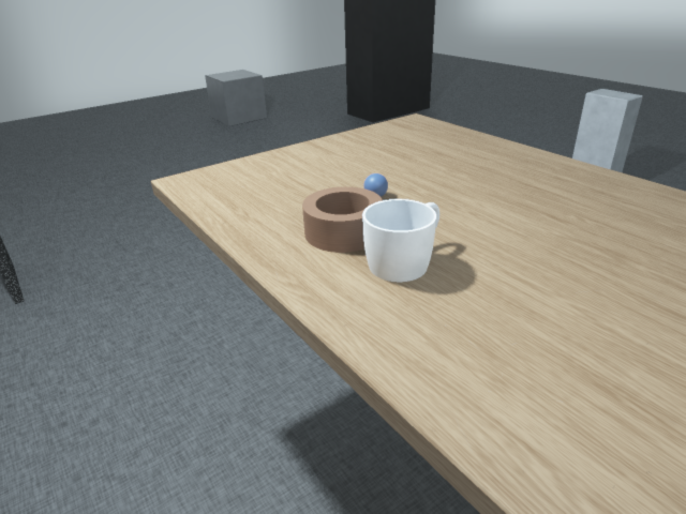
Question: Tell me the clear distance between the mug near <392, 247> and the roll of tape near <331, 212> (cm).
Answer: 1.7 cm.

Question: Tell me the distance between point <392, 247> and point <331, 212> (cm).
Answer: 19.0 cm.

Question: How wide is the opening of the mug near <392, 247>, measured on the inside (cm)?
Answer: 8.3 cm.

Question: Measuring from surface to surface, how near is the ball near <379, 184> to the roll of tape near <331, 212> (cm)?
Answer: 5.7 cm.

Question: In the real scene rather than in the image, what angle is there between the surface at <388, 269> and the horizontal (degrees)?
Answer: 81°.

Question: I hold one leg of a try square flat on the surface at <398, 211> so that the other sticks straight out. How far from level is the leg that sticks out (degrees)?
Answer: 1°.

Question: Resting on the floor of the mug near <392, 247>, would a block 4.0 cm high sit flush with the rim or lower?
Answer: Yes.

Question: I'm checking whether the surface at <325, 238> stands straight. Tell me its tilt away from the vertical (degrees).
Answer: 0°.

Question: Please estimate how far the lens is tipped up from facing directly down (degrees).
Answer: 59°.

